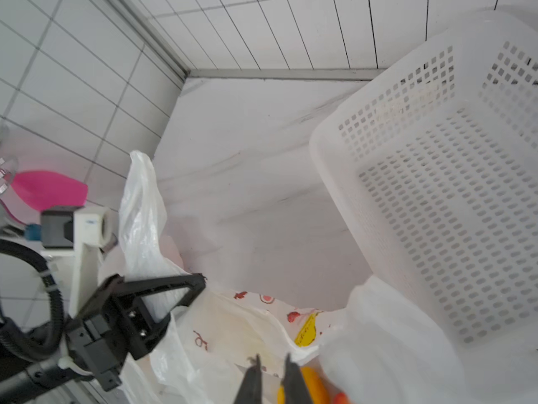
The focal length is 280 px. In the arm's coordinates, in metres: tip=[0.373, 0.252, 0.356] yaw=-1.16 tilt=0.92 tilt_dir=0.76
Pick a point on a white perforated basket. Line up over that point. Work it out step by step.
White perforated basket: pixel (491, 187)
Where the gripper would land: (375, 352)
Error right in the image ≈ 0.172 m
Error up in the image ≈ 0.195 m
Image right, in the arm's axes = (cos(yaw), sin(yaw)) = (cos(-1.16), sin(-1.16)) = (0.399, -0.917)
Image up, in the arm's axes = (-sin(yaw), cos(yaw)) = (0.917, 0.399)
Move = error right × image right + error up × image up = 0.172 × (0.399, -0.917) + 0.195 × (0.917, 0.399) = (0.247, -0.080) m
Target = tip + move = (0.373, 0.252) + (0.247, -0.080) = (0.620, 0.172) m
Distance to move = √(0.247² + (-0.080)²) = 0.260 m
Lined up to begin with (within 0.02 m)? 0.260 ≥ 0.02, so no
